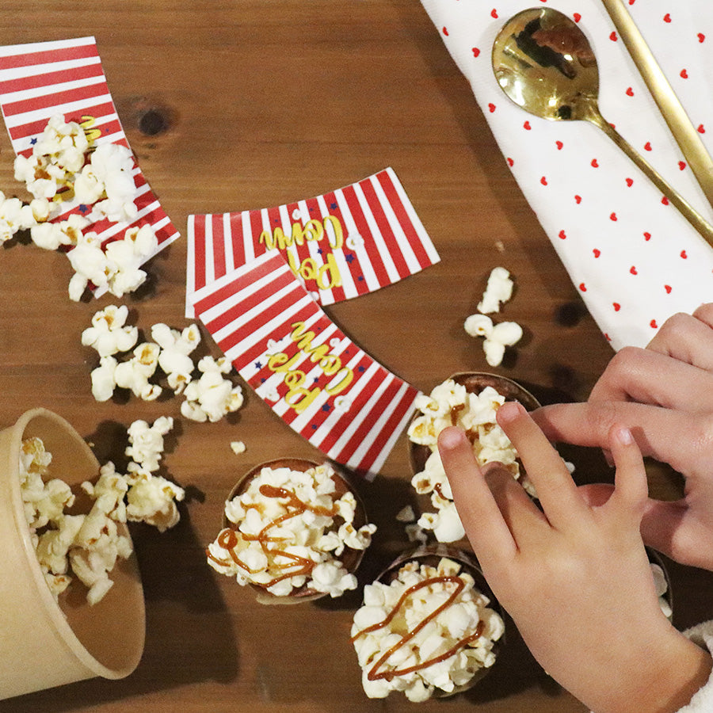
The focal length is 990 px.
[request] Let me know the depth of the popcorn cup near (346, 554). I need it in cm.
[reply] About 42.7 cm.
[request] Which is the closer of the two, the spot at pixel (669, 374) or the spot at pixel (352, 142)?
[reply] The spot at pixel (669, 374).
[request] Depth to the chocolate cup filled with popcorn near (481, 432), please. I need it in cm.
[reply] About 41.5 cm.
